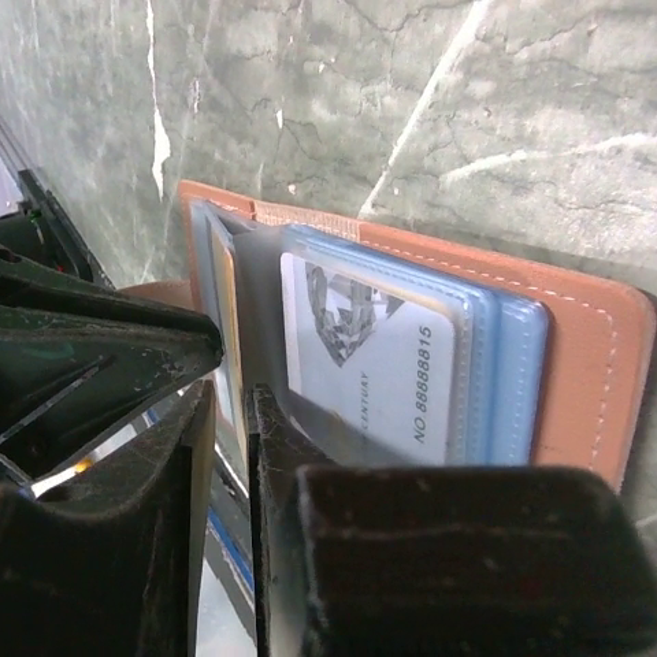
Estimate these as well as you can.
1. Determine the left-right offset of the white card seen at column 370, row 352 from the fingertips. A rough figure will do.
Roughly 1 inch to the right for the white card seen at column 370, row 352.
